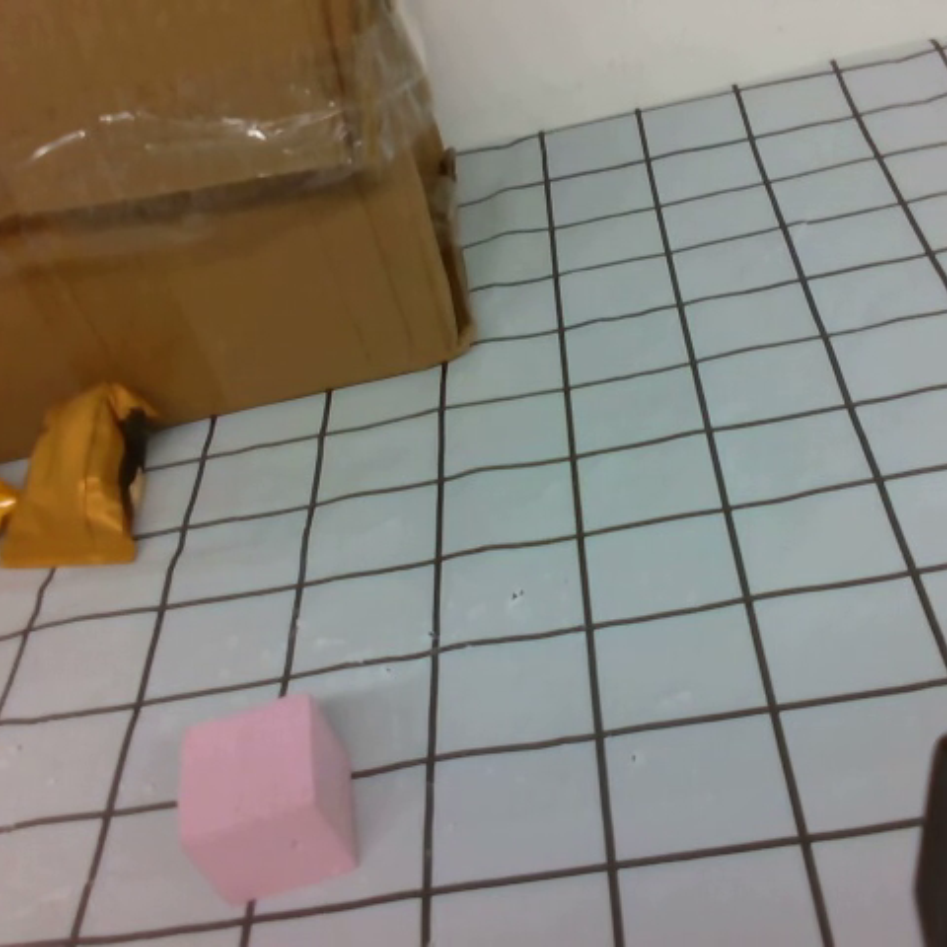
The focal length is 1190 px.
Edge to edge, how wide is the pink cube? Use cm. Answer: 5.2 centimetres, roughly.
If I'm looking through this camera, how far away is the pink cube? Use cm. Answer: It's about 32.1 centimetres away.
